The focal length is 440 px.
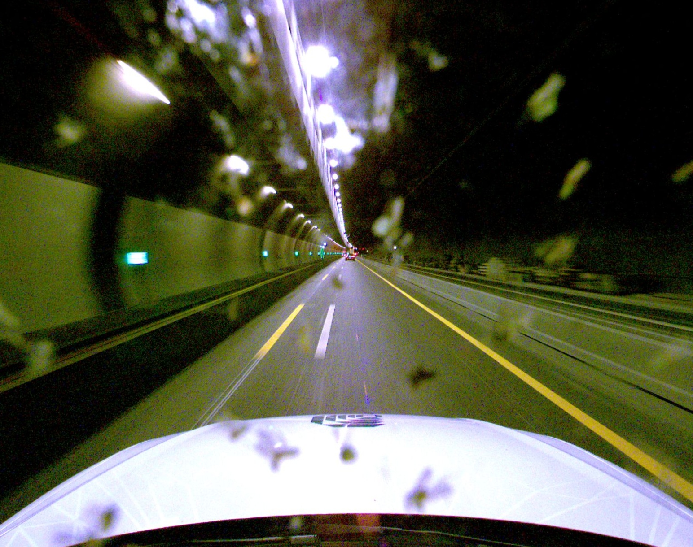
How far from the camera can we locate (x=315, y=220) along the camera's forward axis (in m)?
48.3

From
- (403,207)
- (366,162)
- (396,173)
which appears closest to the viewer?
(366,162)

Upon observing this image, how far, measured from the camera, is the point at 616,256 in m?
17.6

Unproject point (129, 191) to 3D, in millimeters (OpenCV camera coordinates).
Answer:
(-5812, -2177, 11462)

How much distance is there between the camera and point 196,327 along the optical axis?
9.01 meters

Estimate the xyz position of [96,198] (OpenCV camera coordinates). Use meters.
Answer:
(-6.00, -1.79, 10.28)

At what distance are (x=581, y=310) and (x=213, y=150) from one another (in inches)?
483

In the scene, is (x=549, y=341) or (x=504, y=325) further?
(x=504, y=325)

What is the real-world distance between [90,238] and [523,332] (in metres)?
9.77

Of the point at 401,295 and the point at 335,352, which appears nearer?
the point at 335,352

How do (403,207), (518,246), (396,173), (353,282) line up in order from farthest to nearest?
(403,207)
(396,173)
(518,246)
(353,282)

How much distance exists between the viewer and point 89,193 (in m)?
9.78

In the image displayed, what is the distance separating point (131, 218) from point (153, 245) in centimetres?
184

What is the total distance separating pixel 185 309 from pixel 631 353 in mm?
10247

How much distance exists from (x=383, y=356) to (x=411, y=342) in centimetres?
108

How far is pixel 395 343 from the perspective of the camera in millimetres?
7368

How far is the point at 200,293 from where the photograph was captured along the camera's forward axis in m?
15.6

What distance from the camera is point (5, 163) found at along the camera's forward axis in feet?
23.9

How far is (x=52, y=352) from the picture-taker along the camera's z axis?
6.60 meters

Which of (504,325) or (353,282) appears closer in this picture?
(504,325)

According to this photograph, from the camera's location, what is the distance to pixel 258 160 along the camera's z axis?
19.1 m

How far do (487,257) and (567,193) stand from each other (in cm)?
1420

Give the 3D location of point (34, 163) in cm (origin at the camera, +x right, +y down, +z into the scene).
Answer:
(-580, -203, 792)
